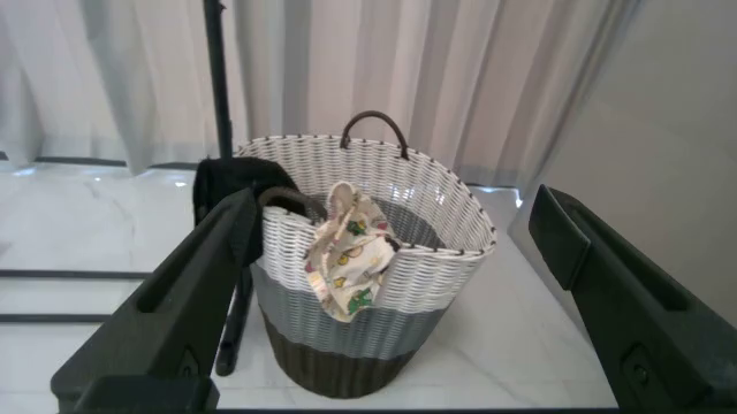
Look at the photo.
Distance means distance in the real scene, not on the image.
The straight-line distance between the spot at pixel 513,350 and the spot at pixel 686,140 is 63.3 centimeters.
The spot at pixel 658,28 has a depth from the camera of 91.6 centimeters.
With the spot at pixel 417,275 set to zero depth, the spot at pixel 686,140 sits at 26.2 centimeters.
Seen from the camera, the spot at pixel 199,115 lies at a depth of 141.3 centimeters.
Of the spot at pixel 513,350 and the spot at pixel 592,67, the one with the larger depth is the spot at pixel 592,67.
